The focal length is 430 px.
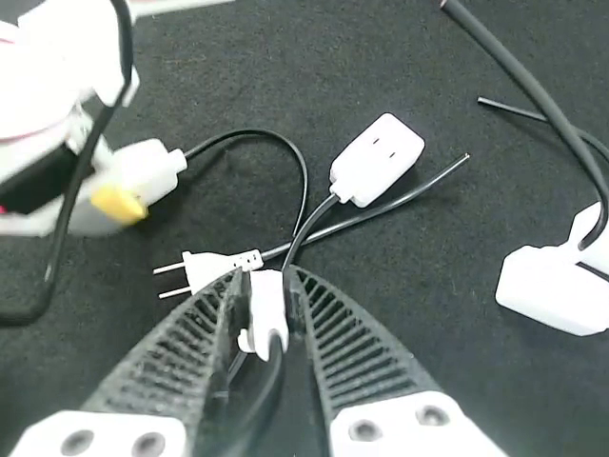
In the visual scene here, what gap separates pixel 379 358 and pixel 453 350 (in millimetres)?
138

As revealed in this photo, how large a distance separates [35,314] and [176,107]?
0.134m

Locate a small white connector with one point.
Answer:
(265,309)

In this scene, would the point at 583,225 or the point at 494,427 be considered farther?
the point at 583,225

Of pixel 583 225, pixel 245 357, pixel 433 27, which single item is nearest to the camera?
pixel 245 357

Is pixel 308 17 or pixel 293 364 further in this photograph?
pixel 308 17

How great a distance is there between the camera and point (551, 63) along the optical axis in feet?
0.971

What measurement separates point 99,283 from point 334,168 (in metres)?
0.134

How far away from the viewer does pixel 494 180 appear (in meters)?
0.256

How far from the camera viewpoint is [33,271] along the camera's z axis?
213 millimetres

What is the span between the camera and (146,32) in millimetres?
277

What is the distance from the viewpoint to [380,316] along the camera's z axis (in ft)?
0.718

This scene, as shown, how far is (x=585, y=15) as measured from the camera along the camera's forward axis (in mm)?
317

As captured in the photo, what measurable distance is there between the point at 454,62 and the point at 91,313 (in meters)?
0.265

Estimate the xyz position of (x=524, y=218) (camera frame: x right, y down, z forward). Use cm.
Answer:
(12.9, -0.2, 24.8)

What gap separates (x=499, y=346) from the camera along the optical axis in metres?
0.218

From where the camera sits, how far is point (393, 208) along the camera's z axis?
0.243 m

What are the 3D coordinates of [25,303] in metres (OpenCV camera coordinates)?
(-0.131, 0.039, 0.207)
